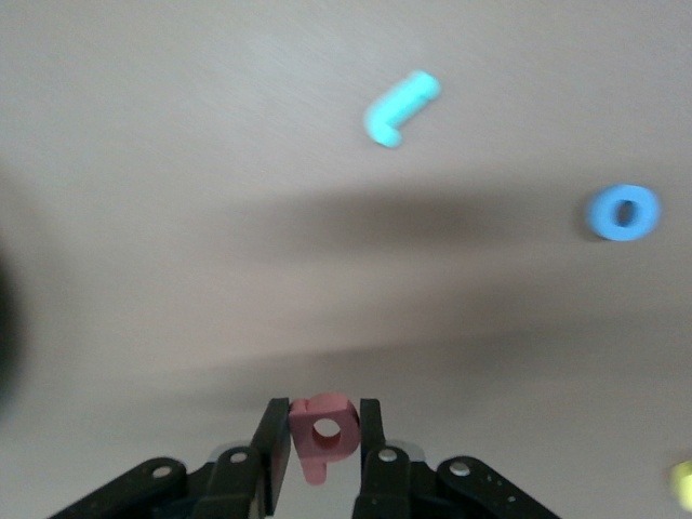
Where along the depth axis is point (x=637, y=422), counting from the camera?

around 8.3 inches

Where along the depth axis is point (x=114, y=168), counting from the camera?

around 7.6 inches

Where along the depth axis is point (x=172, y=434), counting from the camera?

around 9.0 inches

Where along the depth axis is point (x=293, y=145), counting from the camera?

around 7.3 inches

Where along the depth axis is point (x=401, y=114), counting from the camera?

around 6.8 inches

